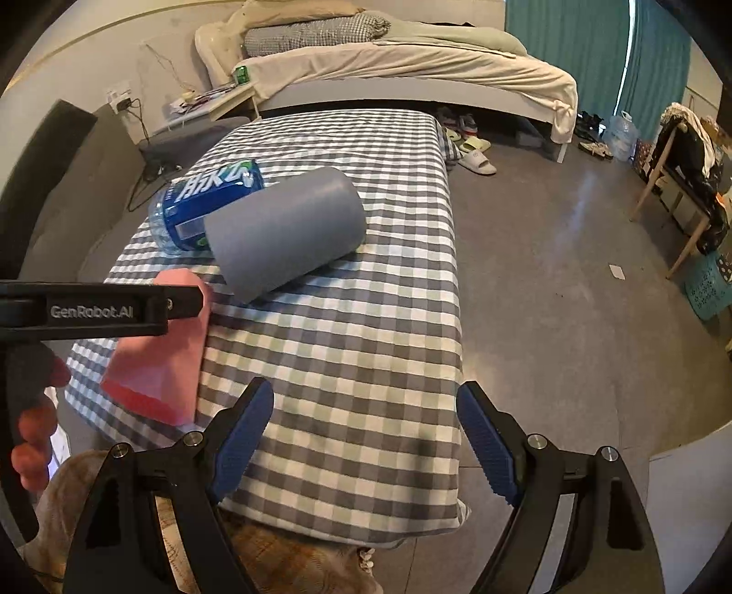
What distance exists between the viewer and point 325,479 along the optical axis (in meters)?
0.132

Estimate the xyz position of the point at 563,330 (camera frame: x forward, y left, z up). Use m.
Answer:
(0.712, -0.610, -0.073)

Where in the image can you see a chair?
[680, 182]

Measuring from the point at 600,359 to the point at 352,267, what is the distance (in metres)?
0.884

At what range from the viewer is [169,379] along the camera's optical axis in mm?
131

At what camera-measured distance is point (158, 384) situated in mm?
123

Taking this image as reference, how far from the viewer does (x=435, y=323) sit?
7.14 inches

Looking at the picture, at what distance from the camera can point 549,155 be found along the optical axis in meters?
1.306

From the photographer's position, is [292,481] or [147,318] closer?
[147,318]

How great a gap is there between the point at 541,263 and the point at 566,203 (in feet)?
1.742

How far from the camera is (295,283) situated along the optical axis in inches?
8.18

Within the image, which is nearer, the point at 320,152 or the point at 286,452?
the point at 286,452

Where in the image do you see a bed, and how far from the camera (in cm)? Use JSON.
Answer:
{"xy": [389, 69], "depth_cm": 105.8}

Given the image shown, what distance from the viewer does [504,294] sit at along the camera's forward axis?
796 mm

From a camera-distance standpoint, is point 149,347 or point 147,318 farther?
point 149,347

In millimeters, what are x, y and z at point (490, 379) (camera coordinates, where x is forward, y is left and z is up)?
(660, -323, -189)

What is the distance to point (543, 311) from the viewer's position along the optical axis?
75.5 cm

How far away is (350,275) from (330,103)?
174.7cm

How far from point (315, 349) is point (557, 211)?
1319 mm
